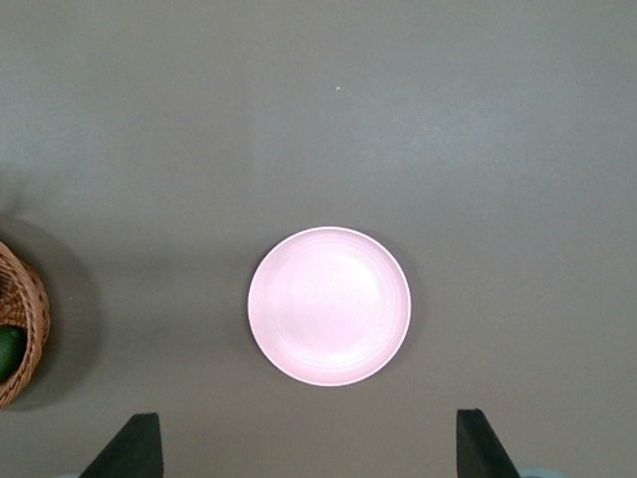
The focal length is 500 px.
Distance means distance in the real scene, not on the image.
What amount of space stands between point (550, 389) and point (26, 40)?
78.1 cm

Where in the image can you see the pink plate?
(329,305)

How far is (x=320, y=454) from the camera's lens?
654 mm

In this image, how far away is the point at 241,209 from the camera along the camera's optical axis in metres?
0.62

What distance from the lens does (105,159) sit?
62.6cm

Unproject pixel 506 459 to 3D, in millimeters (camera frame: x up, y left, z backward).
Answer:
(-53, -45, -118)

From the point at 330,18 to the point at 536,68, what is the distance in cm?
25.4

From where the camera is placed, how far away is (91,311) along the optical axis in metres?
0.65

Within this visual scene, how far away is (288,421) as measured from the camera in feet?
2.14

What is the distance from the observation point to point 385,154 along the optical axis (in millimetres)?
607

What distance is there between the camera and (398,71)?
23.46 inches

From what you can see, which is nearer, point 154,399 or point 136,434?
point 136,434

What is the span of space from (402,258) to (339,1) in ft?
1.04

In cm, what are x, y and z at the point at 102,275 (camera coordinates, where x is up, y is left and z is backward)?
(-4.6, 27.1, -64.2)

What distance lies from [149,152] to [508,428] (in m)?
0.57

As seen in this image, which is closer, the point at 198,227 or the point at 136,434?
the point at 136,434

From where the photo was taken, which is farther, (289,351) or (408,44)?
(289,351)

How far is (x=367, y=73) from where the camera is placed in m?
0.60
